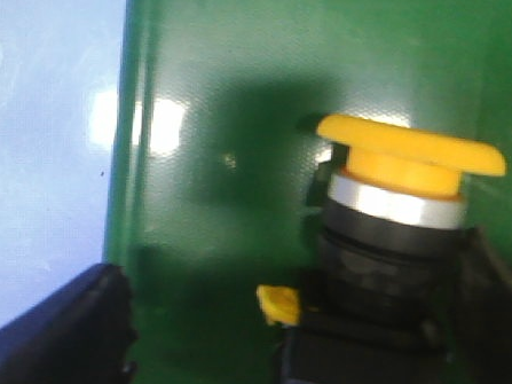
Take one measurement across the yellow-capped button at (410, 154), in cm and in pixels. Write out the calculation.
Actual span ≈ 1.3 cm
Edges: (403, 191), (415, 129)
Span in pixels = √((415 - 403)² + (191 - 129)²) = 63 px
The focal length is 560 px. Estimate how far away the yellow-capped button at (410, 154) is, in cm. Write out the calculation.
Distance from the camera = focal length · actual span / span in pixels = 560 · 1.3 / 63 = 11.6 cm
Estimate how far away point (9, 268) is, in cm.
20.8
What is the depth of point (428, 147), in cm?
11.5
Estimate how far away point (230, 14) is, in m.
0.14
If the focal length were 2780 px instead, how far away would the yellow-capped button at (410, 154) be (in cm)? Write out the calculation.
Distance from the camera = focal length · actual span / span in pixels = 2780 · 1.3 / 63 = 57.4 cm
